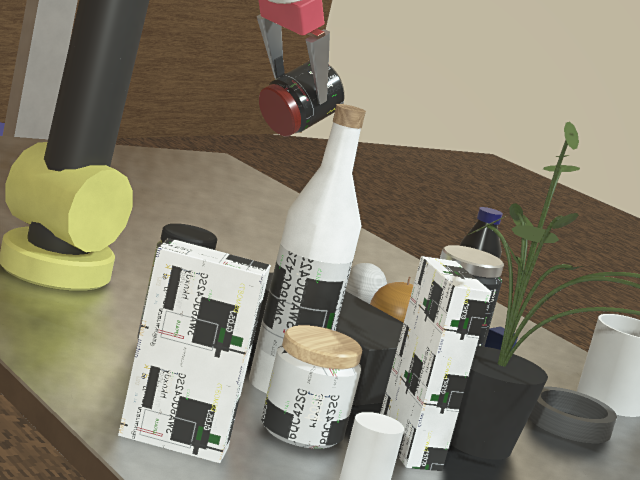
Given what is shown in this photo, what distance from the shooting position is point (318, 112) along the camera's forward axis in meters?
1.93

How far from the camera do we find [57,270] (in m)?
1.62

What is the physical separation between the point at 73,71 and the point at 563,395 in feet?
2.17

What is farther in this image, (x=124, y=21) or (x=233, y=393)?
(x=124, y=21)

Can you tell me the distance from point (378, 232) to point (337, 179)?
408.8cm

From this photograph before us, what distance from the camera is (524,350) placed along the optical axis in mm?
1822

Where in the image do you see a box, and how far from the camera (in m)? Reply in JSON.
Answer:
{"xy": [193, 349], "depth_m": 1.257}

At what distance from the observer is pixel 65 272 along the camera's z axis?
1626mm

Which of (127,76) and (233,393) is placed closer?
(233,393)

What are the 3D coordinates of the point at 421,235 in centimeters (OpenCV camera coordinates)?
(39.7, -1.8, 562.7)

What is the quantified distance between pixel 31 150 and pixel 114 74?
0.14 meters

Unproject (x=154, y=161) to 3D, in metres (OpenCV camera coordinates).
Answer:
(-0.272, -0.129, 2.360)

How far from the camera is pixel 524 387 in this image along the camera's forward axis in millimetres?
1407

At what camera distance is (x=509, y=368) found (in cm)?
144.3

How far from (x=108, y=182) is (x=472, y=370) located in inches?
19.19

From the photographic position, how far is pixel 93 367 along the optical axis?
1429 mm

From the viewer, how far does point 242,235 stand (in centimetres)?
204.2

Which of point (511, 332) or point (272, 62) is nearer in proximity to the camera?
point (511, 332)

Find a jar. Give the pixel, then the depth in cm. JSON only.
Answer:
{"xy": [312, 387], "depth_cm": 133.7}
